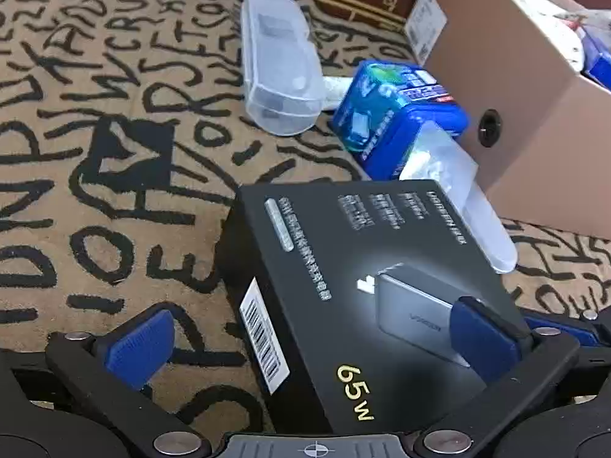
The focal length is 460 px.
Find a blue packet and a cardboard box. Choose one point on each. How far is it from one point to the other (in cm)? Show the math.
Blue packet: pixel (387, 102), depth ≈ 24.6 cm
Cardboard box: pixel (578, 161), depth ≈ 25.9 cm
Difference across the image ≈ 13.3 cm
Depth difference = 25.9 − 24.6 = 1.3 cm
Straight-line distance = √(difference across the image² + depth difference²) = √(13.3² + 1.3²) = 13.4 cm
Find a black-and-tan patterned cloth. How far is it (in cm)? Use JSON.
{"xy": [29, 147], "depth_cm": 19.3}
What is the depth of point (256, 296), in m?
0.14
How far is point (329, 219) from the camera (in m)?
0.16
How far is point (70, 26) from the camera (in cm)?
26.8
